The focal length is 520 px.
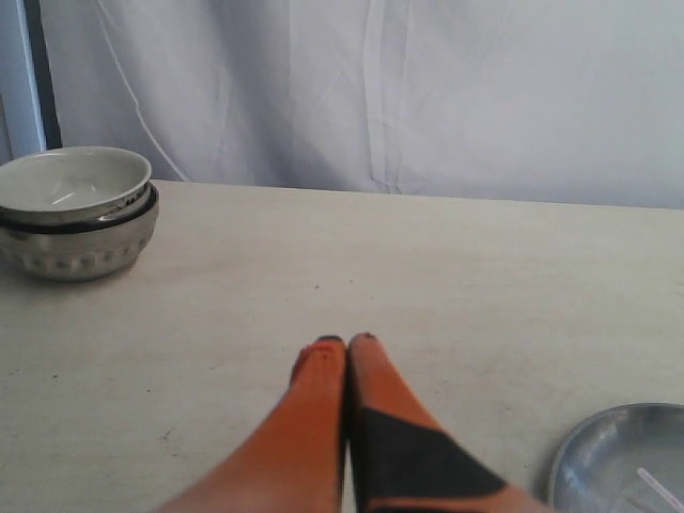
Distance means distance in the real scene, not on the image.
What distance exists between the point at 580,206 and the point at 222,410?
59.1 centimetres

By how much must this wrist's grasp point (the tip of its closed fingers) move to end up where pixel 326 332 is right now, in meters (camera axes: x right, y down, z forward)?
(-0.013, 0.051, 0.316)

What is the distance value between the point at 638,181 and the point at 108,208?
0.732 m

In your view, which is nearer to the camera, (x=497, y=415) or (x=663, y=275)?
(x=497, y=415)

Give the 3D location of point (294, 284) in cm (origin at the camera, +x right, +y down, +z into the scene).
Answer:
(-4.3, 4.9, 49.2)

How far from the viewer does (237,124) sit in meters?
0.713

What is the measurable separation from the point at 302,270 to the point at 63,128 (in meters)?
0.413

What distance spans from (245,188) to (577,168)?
48.1 centimetres

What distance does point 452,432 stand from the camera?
0.356 metres

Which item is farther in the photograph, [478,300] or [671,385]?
[478,300]

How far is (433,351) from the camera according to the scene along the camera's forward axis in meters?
0.428

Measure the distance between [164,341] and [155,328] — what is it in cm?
1.8

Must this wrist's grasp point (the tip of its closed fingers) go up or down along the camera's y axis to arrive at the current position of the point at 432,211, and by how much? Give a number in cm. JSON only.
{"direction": "up", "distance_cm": 5.9}

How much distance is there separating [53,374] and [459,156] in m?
0.572

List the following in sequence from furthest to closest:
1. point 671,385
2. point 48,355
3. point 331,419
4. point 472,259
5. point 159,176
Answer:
point 159,176 → point 472,259 → point 671,385 → point 48,355 → point 331,419

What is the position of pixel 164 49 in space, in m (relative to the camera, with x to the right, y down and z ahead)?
(-0.219, -0.227, 0.658)

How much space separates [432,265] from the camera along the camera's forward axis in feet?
1.808

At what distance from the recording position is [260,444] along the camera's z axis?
74mm

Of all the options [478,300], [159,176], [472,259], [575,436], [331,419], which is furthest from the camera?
[159,176]

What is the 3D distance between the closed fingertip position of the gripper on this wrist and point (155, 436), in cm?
26.0

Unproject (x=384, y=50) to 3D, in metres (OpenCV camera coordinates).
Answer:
(0.056, -0.231, 0.671)

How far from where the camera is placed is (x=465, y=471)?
6.7 cm

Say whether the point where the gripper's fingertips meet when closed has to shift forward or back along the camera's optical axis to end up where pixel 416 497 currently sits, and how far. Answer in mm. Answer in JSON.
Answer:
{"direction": "back", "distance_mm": 59}

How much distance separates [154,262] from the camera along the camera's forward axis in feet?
1.651

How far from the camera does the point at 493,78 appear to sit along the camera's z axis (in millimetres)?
705

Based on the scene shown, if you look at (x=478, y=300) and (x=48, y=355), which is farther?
(x=478, y=300)

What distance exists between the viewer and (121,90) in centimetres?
67.9
